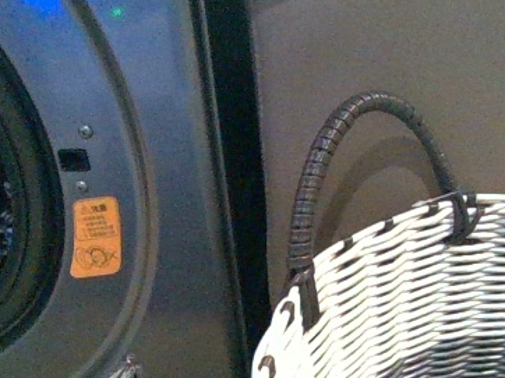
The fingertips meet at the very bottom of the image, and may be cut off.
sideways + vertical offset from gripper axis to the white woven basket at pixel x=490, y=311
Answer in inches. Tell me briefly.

Shift 4.9 inches right and 6.9 inches down.

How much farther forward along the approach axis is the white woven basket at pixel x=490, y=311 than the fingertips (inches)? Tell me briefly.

Close to 10.0 inches.

